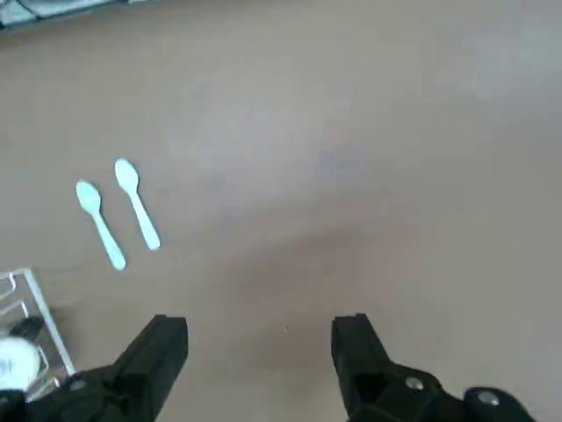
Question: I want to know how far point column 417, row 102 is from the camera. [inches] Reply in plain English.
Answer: Relative to the camera, point column 417, row 102 sits at a depth of 23.0 inches.

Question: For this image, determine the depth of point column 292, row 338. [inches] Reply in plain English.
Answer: Point column 292, row 338 appears at a camera distance of 24.6 inches.

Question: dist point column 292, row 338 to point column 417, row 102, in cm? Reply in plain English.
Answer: distance from point column 292, row 338 to point column 417, row 102 is roughly 47.6 centimetres

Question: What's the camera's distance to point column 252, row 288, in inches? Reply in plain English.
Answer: The z-distance from the camera to point column 252, row 288 is 23.9 inches.

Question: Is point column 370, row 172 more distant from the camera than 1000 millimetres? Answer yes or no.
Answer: no

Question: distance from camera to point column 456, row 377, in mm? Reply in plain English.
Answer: Measured from the camera, point column 456, row 377 is 663 millimetres away.

